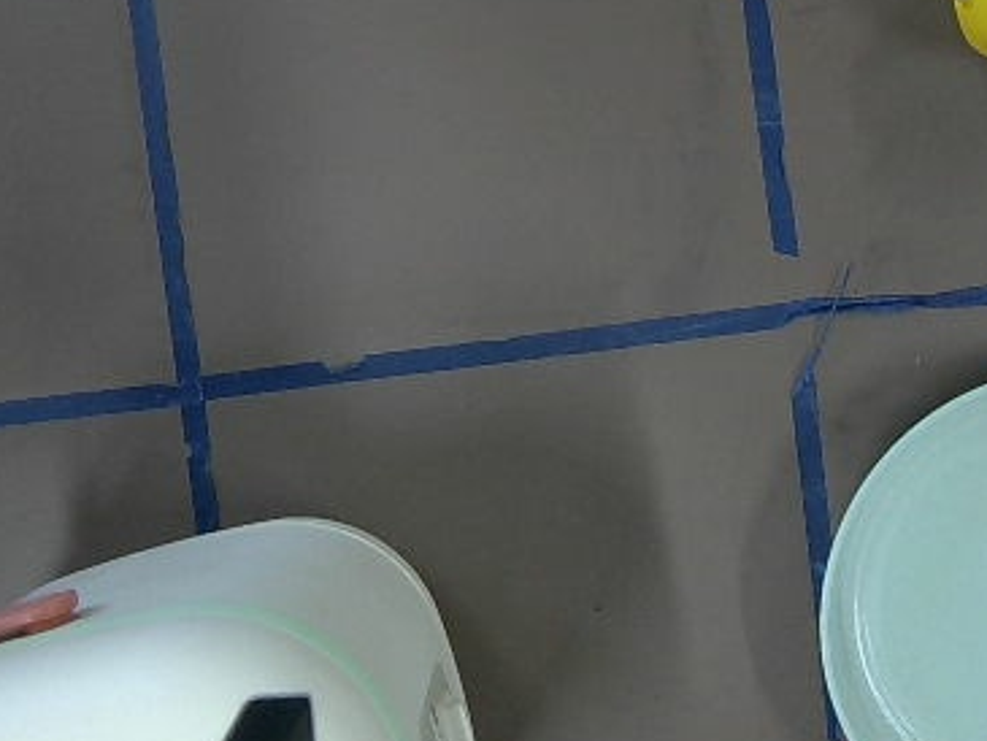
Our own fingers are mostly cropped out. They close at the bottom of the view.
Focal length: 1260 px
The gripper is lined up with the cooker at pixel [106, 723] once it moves 5.5in to the left and 3.2in down.
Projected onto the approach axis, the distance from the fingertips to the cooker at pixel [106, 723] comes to 6.3in.
